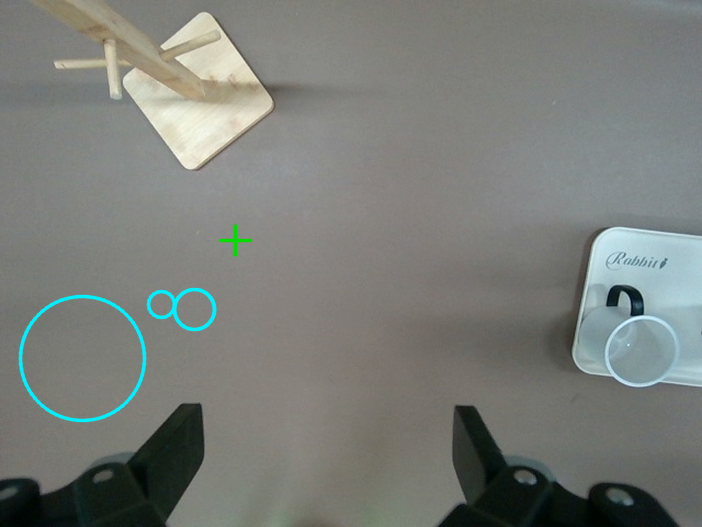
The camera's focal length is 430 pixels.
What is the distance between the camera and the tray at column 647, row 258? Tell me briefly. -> Roughly 61.4 centimetres from the viewpoint.
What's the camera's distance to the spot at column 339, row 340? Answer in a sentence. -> Its depth is about 64.6 centimetres.
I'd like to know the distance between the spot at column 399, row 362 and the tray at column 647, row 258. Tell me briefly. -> Best guess: 39.3 centimetres.
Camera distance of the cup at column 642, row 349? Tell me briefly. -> 59.1 centimetres.
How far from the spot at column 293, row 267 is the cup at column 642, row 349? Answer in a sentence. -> It comes to 51.0 centimetres.
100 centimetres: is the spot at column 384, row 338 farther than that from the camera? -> No
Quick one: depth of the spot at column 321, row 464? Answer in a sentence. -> The depth is 67.4 centimetres.
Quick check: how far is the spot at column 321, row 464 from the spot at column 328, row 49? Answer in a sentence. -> The distance is about 62.3 centimetres.
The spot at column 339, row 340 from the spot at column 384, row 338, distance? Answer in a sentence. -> It comes to 6.8 centimetres.
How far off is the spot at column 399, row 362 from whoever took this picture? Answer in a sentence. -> Its depth is about 64.8 centimetres.
